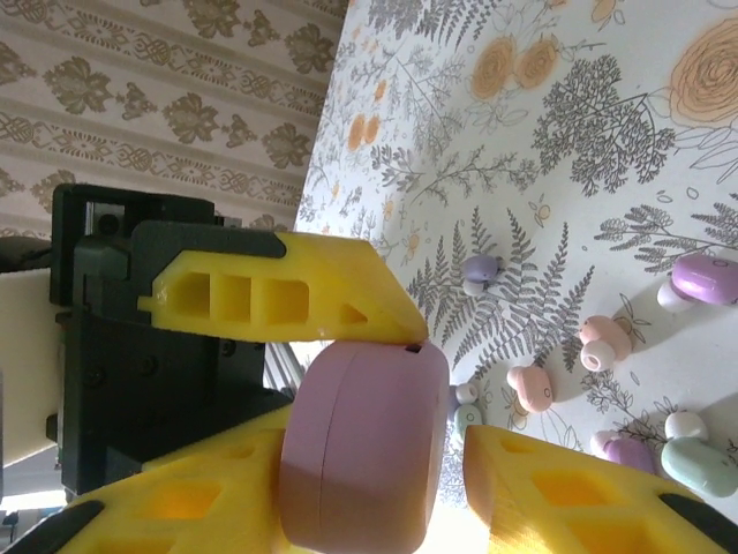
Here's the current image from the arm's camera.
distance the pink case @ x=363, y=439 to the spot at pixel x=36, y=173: 67.6 cm
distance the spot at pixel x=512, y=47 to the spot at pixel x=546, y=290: 15.7 cm
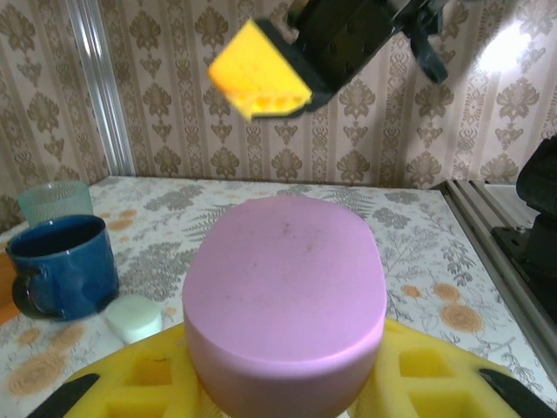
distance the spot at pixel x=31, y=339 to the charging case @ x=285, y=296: 38.5 cm
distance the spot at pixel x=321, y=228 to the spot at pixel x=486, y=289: 38.4 cm
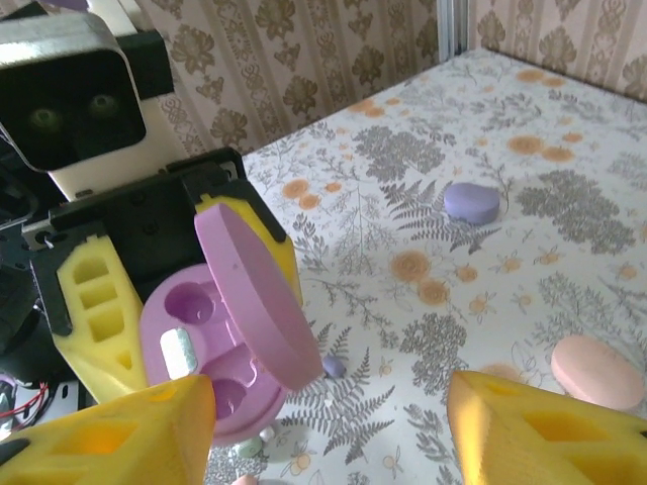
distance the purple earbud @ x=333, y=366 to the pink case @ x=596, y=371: 20.0 cm
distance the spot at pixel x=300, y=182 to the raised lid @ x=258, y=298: 47.6 cm
